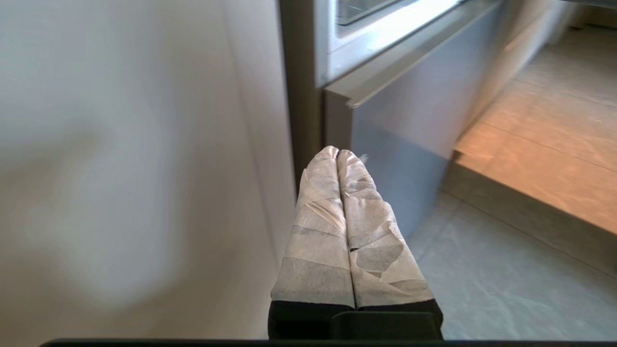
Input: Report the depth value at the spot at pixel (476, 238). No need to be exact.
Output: about 115 cm
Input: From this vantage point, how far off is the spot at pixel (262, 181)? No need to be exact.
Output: about 43 cm
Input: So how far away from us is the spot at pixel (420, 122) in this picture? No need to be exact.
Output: about 61 cm
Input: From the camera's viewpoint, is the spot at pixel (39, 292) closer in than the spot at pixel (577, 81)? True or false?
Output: true
